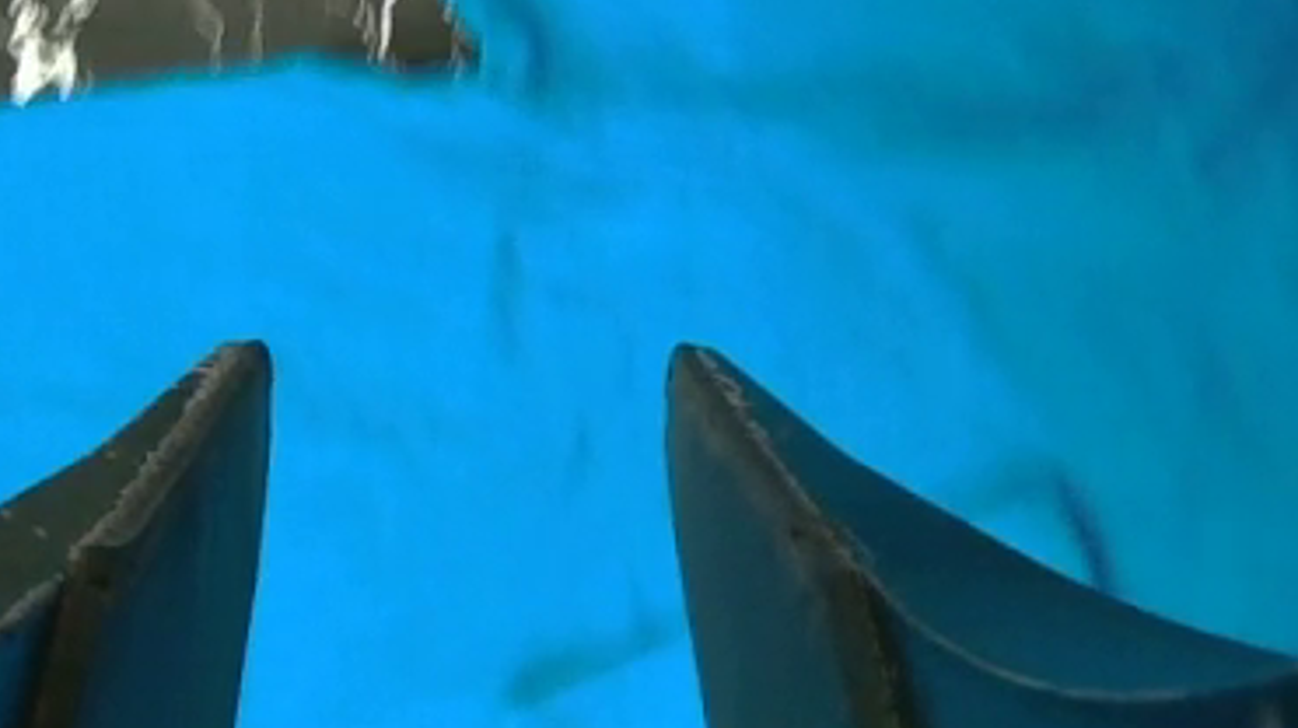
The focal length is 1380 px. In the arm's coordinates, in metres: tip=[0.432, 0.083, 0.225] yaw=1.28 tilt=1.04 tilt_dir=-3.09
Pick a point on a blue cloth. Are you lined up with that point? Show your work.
Blue cloth: pixel (897, 82)
Going straight down, the gripper lands at: (901, 334)
Error right in the picture ~ 0.001 m
Error up in the picture ~ 0.060 m
Picture right, in the arm's axes = (cos(yaw), sin(yaw)) = (cos(1.28), sin(1.28)) = (0.287, 0.958)
Picture up, in the arm's axes = (-sin(yaw), cos(yaw)) = (-0.958, 0.287)
Move = error right * picture right + error up * picture up = 0.001 * (0.287, 0.958) + 0.060 * (-0.958, 0.287) = (-0.057, 0.018) m
New position = tip + move = (0.432, 0.083) + (-0.057, 0.018) = (0.375, 0.101) m
Length of the move = sqrt((-0.057)**2 + 0.018**2) = 0.060 m
Lined up (within 0.02 m)? 0.060 >= 0.02, so no
